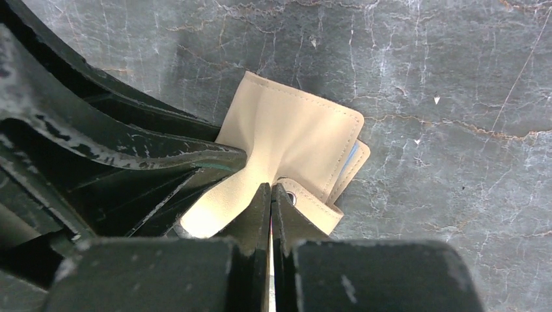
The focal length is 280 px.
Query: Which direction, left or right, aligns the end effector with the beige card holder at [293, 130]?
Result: Right.
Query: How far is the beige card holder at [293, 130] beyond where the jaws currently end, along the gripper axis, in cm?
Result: 2.3 cm.
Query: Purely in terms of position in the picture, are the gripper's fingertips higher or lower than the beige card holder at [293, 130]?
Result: Lower.
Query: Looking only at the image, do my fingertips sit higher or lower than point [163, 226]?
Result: Higher.
